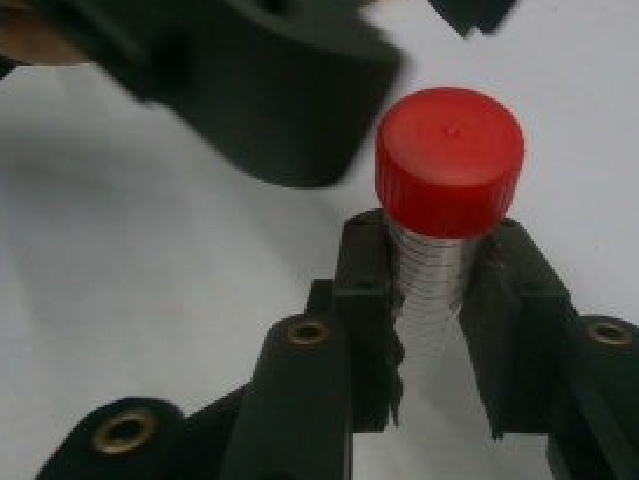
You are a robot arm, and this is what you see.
more distant: the red cap at column 450, row 158 or the tube at column 434, row 298 = The tube.
closest between the point at column 19, row 338 and the point at column 36, row 214 = The point at column 19, row 338.
real distance the red cap at column 450, row 158 to the point at column 600, row 464 = 4.3 cm.
the point at column 583, row 321 distance to camera = 7.0 cm.
